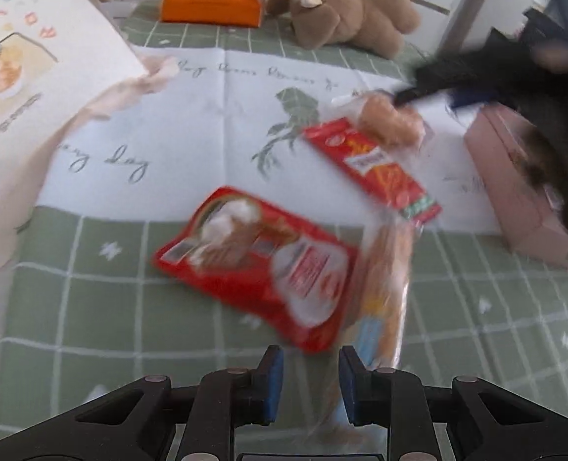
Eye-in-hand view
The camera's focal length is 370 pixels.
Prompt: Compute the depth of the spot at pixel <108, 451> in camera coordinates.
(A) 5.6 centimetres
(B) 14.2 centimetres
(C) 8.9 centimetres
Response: A

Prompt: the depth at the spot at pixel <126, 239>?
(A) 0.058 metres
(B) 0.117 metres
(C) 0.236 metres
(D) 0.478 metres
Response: C

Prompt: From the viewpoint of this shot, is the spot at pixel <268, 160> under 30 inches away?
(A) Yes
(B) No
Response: A

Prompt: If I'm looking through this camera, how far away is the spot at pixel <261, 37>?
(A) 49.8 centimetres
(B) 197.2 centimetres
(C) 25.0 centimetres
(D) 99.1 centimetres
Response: A

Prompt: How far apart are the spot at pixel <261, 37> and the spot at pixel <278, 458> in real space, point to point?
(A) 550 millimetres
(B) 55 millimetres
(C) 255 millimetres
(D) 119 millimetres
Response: A

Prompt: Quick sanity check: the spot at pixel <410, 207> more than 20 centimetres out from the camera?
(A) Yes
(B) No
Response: A

